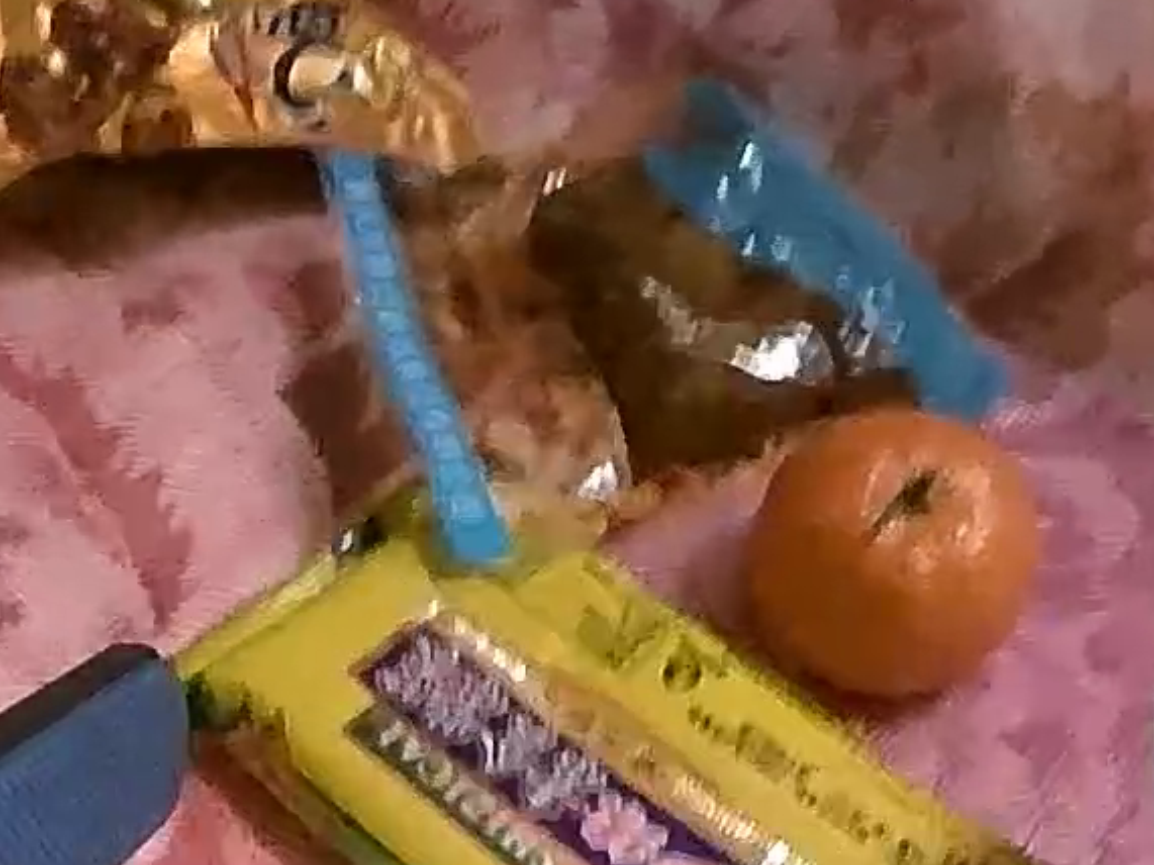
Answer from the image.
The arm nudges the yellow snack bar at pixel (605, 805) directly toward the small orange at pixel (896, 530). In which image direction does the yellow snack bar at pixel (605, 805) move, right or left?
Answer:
right
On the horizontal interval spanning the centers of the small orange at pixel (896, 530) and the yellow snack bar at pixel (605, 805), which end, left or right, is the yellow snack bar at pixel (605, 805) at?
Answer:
left
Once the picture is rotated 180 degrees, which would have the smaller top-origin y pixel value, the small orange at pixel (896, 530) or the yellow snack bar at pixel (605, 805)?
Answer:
the yellow snack bar
